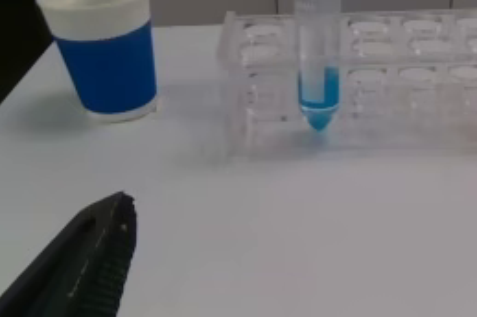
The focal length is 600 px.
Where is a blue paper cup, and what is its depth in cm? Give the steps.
Position in the image: (105, 54)
Edge pixels: (59, 49), (151, 44)
Span in pixels = sqrt((151 - 59)^2 + (49 - 44)^2) = 92 px
True span: about 6.4 cm
Distance = focal length * true span / span in pixels = 600 * 6.4 / 92 = 41.7 cm
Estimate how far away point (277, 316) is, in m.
0.30
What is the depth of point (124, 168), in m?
0.41
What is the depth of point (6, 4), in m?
2.84
